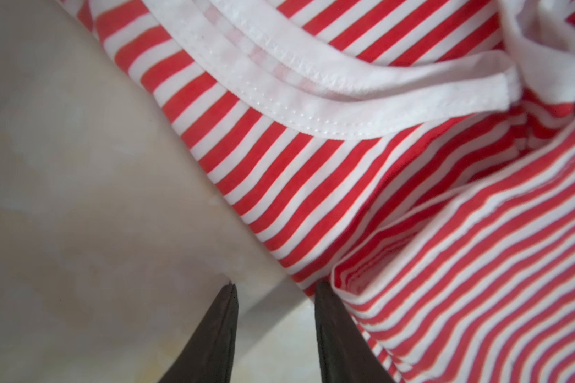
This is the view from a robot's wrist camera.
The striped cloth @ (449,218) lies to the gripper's right.
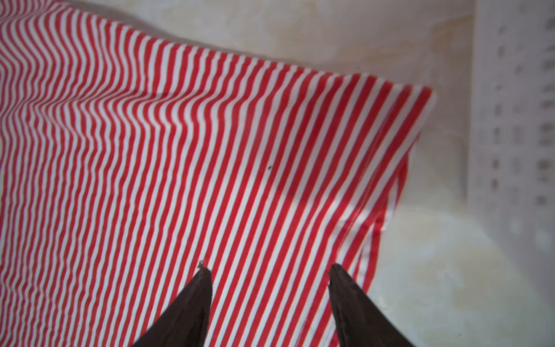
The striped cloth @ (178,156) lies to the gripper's left.
